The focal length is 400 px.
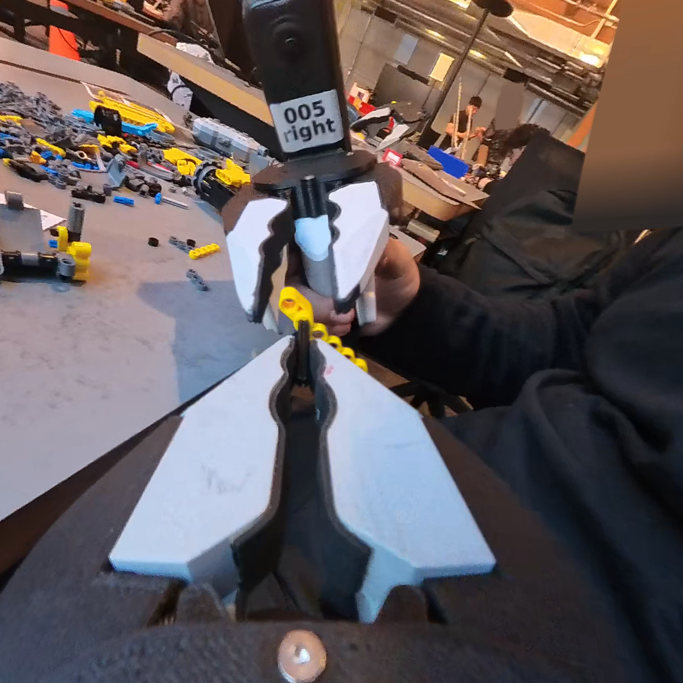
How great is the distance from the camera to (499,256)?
1.136 meters

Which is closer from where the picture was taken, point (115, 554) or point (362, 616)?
point (115, 554)

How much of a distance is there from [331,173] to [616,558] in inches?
8.78

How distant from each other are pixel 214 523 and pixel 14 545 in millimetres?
109

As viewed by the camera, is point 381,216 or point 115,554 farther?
point 381,216

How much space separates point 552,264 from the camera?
3.570 feet

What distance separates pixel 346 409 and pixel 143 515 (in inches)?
1.98

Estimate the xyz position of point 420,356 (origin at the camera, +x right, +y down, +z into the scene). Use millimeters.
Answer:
(63, 15, 338)

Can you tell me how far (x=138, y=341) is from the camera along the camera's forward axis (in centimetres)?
20.4

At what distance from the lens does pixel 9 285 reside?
0.193 m

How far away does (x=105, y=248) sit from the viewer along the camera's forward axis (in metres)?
0.267

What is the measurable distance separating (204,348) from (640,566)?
223 mm

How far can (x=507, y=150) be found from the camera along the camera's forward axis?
3392mm

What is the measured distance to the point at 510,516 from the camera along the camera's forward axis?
7.2 centimetres

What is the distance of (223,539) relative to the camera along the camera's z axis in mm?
63

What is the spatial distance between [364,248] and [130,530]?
135mm

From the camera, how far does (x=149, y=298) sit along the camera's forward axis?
241 millimetres

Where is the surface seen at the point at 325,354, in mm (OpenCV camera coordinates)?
(-6, 5, 120)

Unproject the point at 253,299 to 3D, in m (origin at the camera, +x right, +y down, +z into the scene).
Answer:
(-0.035, -0.016, 0.156)

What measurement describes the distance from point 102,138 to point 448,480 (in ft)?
1.710
